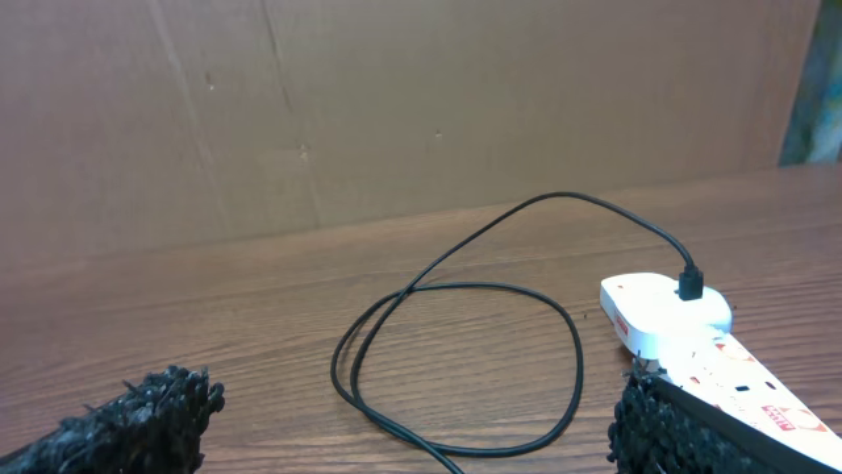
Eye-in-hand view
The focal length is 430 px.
the white adapter at (653, 316) left-right relation to gripper	right
the white adapter at (653, 316) depth along approach from the fingertips	17.2 cm
